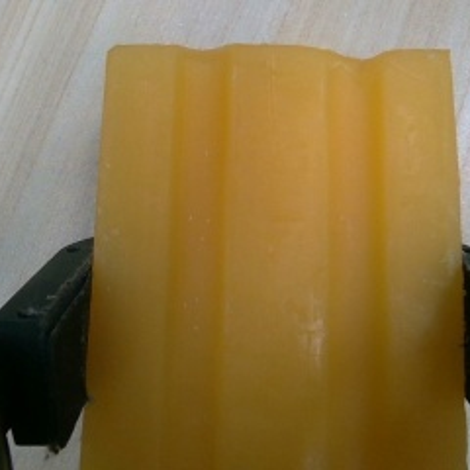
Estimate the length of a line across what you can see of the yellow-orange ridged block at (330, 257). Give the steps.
True span ≈ 6.5 cm
Edge pixels: (93, 257), (461, 257)
Span in pixels = 461 - 93 = 368 px
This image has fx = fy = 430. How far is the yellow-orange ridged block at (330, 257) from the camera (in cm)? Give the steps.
Distance from the camera = focal length * true span / span in pixels = 430 * 6.5 / 368 = 7.6 cm
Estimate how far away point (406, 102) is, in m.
0.076
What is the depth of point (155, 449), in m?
0.070
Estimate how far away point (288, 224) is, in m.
0.072
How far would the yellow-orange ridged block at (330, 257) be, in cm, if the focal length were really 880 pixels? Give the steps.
Distance from the camera = focal length * true span / span in pixels = 880 * 6.5 / 368 = 15.5 cm
